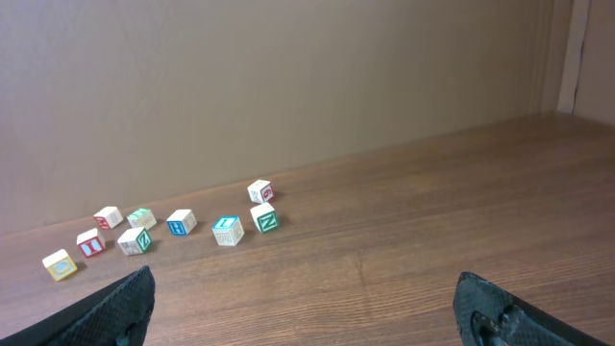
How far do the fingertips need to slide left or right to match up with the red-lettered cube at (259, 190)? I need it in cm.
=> Left by 7.7 centimeters
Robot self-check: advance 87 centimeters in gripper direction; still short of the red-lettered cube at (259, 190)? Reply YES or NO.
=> NO
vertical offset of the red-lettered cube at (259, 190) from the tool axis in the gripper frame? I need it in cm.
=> Down by 17.4 centimeters
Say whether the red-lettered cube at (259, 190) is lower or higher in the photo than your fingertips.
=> Higher
